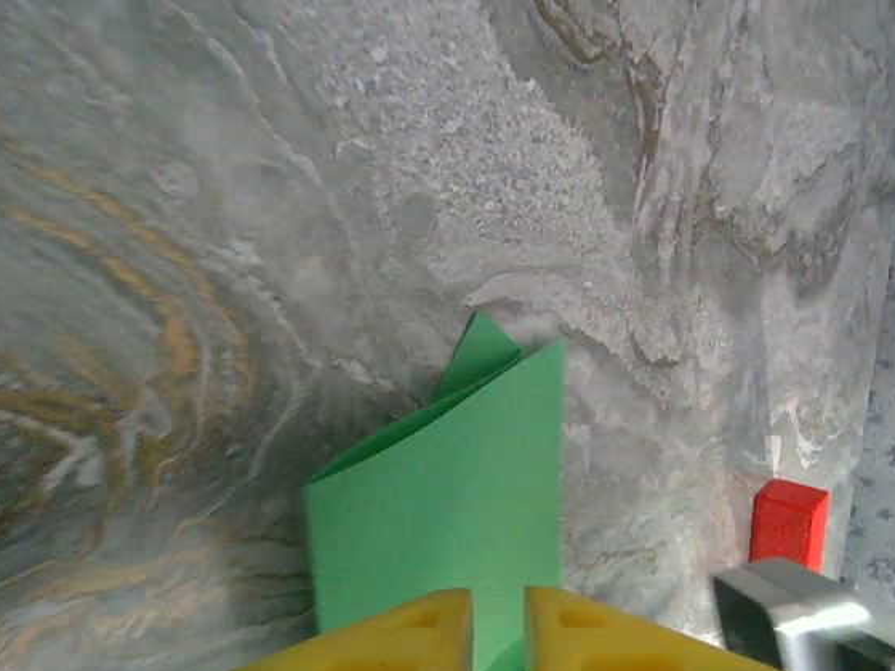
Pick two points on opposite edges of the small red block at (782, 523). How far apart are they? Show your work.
True span ≈ 3.9 cm
Opposite edges: (752, 520), (827, 529)
Apparent span = √((827 - 752)² + (529 - 520)²) = 76 px
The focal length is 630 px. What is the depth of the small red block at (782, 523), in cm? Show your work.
Depth = focal length × true span / apparent span = 630 × 3.9 / 76 = 32.3 cm
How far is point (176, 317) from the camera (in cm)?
10.3
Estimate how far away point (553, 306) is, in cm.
17.7
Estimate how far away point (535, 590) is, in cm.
8.7
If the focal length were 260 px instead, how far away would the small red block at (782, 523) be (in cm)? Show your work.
Depth = focal length × true span / apparent span = 260 × 3.9 / 76 = 13.3 cm
